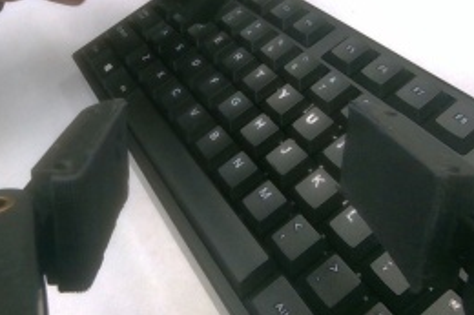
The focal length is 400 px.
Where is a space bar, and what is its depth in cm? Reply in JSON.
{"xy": [230, 243], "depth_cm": 15.3}
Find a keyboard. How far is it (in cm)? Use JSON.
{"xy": [239, 84], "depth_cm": 20.2}
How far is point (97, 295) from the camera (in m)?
0.175
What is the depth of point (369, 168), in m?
0.088
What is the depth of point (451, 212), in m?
0.068
